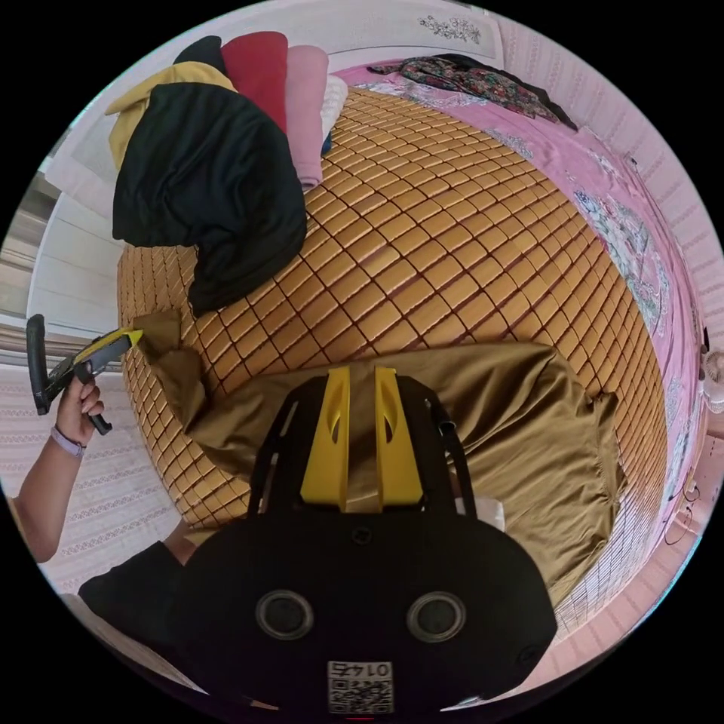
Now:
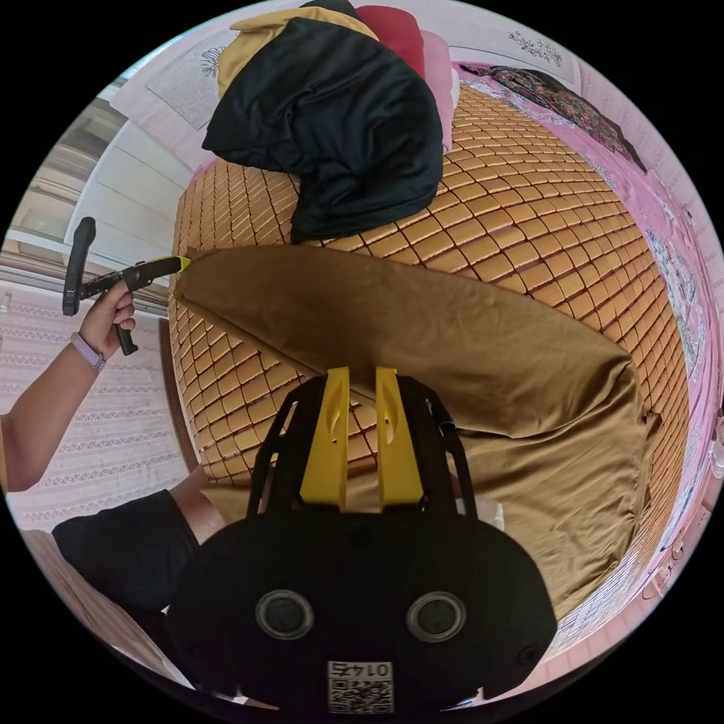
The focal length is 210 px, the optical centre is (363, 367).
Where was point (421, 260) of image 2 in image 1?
[296, 311]
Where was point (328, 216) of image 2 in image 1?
[217, 286]
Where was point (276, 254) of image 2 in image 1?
[189, 328]
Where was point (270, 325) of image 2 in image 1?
[194, 393]
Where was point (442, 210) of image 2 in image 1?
[312, 252]
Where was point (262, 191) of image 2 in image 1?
[174, 260]
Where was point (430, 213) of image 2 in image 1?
[302, 258]
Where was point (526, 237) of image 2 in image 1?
[401, 255]
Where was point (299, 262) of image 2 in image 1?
[204, 333]
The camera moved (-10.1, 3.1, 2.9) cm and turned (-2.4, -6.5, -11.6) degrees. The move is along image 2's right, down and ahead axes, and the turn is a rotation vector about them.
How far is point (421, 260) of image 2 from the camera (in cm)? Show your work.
Same point in image 1: (296, 311)
Lens distortion: too large to triangulate
Depth by eye ≈ 21.0 cm
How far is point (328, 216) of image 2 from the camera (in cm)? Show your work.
Same point in image 1: (217, 286)
Lens distortion: too large to triangulate
Depth by eye ≈ 21.7 cm
